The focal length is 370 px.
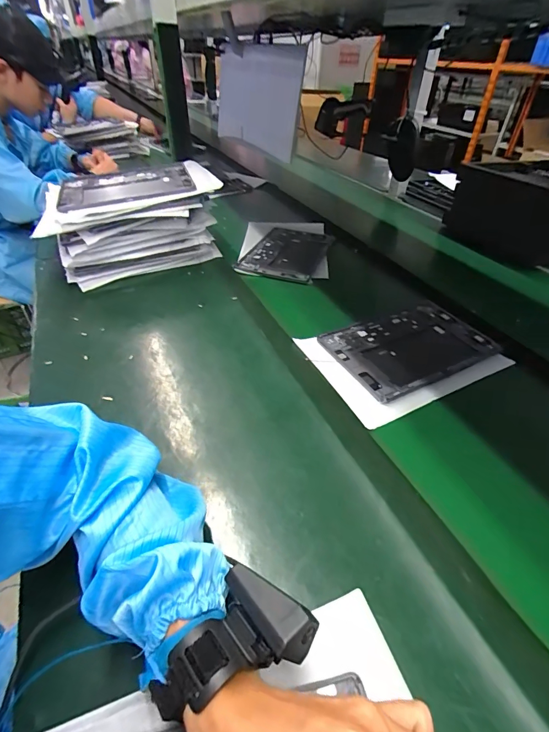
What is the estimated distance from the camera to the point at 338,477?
410 millimetres

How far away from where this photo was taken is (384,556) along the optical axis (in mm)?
347

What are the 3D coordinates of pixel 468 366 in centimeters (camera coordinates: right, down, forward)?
(29.9, 0.1, 56.8)

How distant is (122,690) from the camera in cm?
28.0

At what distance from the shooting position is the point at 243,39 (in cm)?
114.4

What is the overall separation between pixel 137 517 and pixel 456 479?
13.15 inches

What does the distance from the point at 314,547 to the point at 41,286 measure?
27.98 inches

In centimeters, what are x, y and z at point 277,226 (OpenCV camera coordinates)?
(0.8, -38.5, 101.4)

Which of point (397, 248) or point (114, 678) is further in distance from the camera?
point (397, 248)

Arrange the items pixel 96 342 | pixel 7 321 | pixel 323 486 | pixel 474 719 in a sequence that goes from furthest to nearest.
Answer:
pixel 7 321 > pixel 96 342 > pixel 323 486 > pixel 474 719

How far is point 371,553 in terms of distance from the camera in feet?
1.148

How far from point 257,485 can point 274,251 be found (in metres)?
0.642

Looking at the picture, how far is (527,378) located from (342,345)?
0.276m

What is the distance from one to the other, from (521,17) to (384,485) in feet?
3.286

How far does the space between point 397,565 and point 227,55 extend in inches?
59.25

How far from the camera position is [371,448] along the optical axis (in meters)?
0.446

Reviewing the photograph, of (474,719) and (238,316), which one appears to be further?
(238,316)

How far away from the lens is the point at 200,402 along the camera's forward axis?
49.9 cm

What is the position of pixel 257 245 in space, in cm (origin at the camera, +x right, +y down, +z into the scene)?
(-4.1, -29.4, 89.5)

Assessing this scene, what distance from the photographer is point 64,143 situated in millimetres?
1462

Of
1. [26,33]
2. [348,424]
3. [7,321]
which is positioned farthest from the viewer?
[7,321]

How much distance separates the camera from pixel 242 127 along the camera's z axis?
1245 mm

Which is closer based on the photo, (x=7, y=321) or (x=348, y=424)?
(x=348, y=424)
